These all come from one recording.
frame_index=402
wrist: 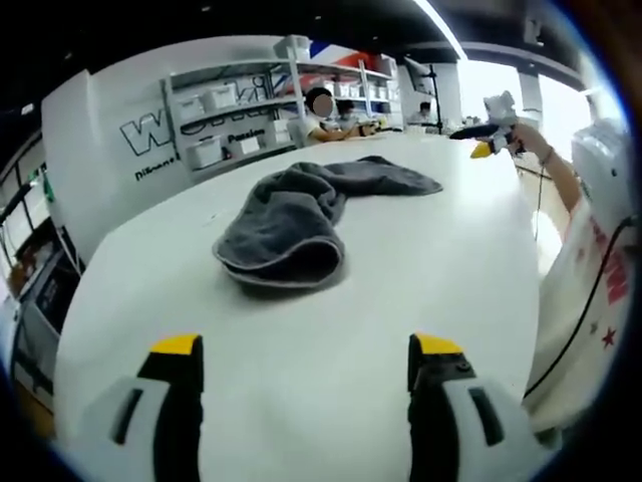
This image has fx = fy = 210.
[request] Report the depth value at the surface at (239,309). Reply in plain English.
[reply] Looking through the camera, the surface at (239,309) is about 21.9 cm away.
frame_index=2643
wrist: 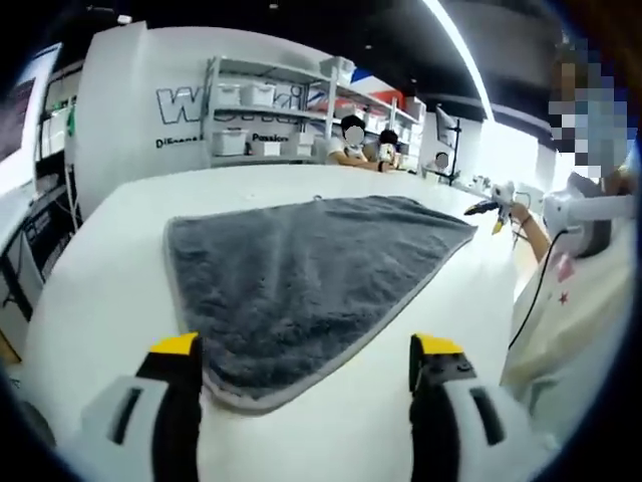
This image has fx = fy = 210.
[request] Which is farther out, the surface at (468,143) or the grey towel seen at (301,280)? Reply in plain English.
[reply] Between the surface at (468,143) and the grey towel seen at (301,280), the greater distance from the camera belongs to the surface at (468,143).
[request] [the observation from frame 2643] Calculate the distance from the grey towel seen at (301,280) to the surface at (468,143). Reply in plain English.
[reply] The straight-line distance between the grey towel seen at (301,280) and the surface at (468,143) is 620.6 cm.
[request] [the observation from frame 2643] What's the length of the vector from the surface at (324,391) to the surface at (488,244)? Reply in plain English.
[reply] Going straight from the surface at (324,391) to the surface at (488,244) covers 55.8 cm.
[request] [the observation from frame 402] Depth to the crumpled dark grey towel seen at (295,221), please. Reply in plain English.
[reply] The camera is separated from the crumpled dark grey towel seen at (295,221) by 30.2 cm.
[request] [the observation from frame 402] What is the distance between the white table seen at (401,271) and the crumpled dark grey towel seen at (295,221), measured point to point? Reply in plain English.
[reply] The distance separating the white table seen at (401,271) and the crumpled dark grey towel seen at (295,221) is roughly 16.1 cm.
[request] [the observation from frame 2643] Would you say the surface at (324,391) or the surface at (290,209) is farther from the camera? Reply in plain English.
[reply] Seen from the camera, of the surface at (324,391) and the surface at (290,209) the further one is the surface at (290,209).
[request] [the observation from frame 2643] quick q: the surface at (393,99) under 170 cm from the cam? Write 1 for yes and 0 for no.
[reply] 0
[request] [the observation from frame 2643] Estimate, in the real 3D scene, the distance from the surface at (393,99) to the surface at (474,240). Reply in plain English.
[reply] The straight-line distance between the surface at (393,99) and the surface at (474,240) is 389.9 cm.
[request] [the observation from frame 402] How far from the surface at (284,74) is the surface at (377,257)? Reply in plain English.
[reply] The real-world distance between the surface at (377,257) and the surface at (284,74) is approximately 337.7 cm.
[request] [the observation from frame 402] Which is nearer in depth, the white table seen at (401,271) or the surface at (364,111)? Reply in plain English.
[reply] Between the white table seen at (401,271) and the surface at (364,111), the one closer to the camera is the white table seen at (401,271).
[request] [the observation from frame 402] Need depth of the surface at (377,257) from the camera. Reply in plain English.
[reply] The surface at (377,257) lies at roughly 26.3 cm from the camera.
